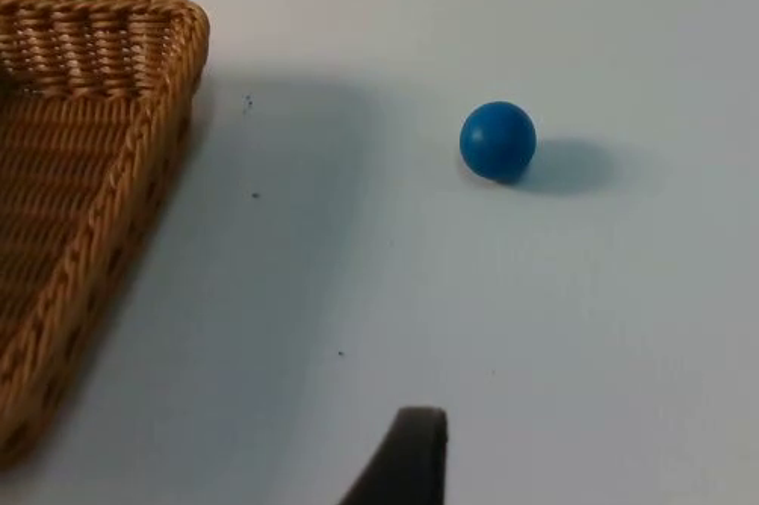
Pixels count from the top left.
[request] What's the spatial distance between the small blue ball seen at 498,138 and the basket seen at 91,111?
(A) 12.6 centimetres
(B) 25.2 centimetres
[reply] B
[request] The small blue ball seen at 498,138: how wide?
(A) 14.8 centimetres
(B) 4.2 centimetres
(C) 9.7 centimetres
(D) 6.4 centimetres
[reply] B
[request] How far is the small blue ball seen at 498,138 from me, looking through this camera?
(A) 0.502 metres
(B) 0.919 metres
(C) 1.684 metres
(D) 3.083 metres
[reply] A
